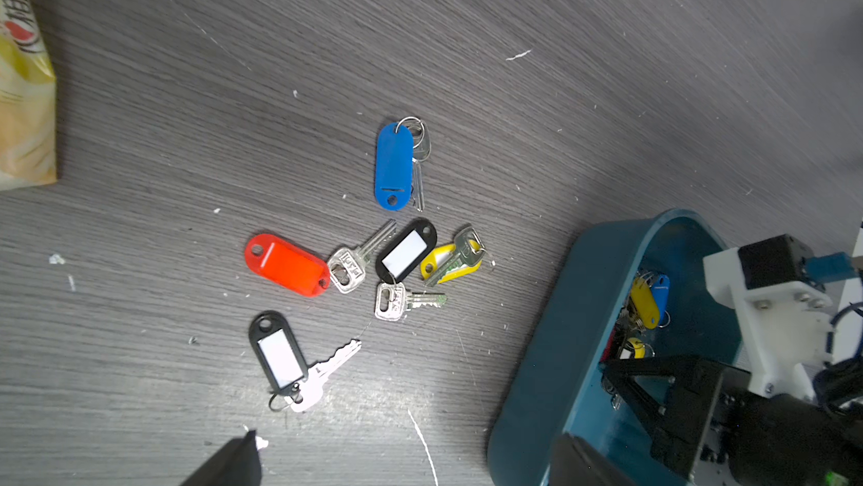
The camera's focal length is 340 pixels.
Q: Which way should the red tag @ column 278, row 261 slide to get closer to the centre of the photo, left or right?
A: right
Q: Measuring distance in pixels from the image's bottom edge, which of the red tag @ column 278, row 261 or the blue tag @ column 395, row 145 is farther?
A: the blue tag
